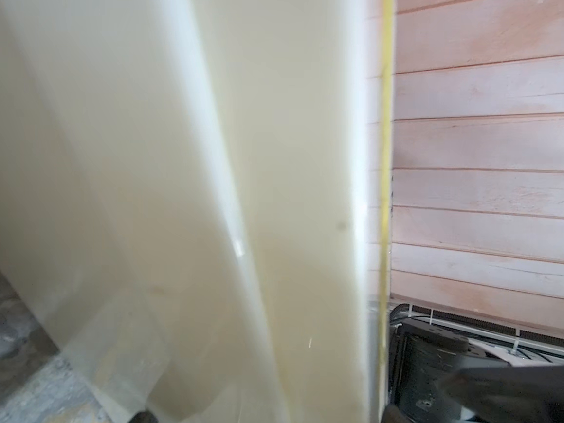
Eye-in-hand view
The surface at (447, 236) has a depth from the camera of 578 mm.
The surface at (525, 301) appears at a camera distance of 578 mm.
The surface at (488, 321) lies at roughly 624 mm from the camera.
